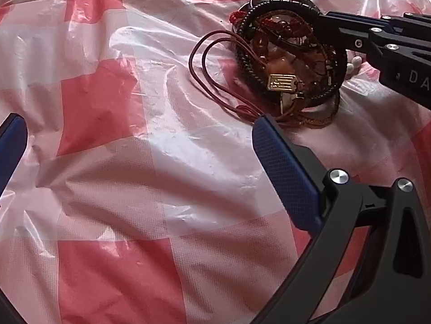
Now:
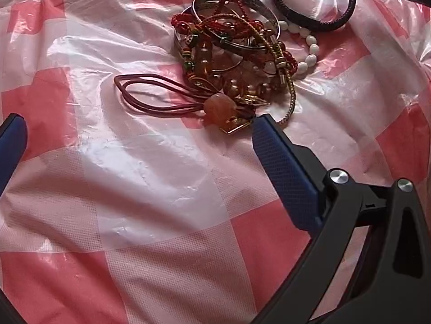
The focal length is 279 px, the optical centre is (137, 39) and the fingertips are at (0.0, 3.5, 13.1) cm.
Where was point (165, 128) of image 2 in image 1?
[229, 120]
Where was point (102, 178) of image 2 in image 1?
[171, 166]
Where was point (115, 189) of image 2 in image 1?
[184, 177]
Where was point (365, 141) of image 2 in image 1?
[401, 141]
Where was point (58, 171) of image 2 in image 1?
[126, 159]
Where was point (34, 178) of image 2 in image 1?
[98, 166]
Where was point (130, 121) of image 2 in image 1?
[196, 112]
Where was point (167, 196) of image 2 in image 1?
[232, 184]
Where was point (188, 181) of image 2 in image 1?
[250, 171]
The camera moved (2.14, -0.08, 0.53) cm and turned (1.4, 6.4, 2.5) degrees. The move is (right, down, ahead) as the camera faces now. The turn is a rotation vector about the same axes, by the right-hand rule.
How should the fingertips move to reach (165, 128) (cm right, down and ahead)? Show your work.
Match in image 1: (229, 120)
Lens distortion: too large to triangulate
Depth ≈ 14.2 cm
Right of the camera ≈ 1.5 cm
Down from the camera ≈ 4.7 cm
From the fingertips = (right, down, depth) - fingertips = (1.5, 4.7, 14.2) - (0.0, 3.5, 13.1) = (1.5, 1.2, 1.1) cm
Between the fingers? maybe
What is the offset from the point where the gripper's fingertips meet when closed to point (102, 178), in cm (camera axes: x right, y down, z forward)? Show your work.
Match in image 1: (171, 166)
Lens distortion: too large to triangulate
Depth ≈ 11.9 cm
Right of the camera ≈ -1.6 cm
Down from the camera ≈ 6.5 cm
From the fingertips = (right, down, depth) - fingertips = (-1.6, 6.5, 11.9) - (0.0, 3.5, 13.1) = (-1.6, 3.0, -1.2) cm
Between the fingers? no
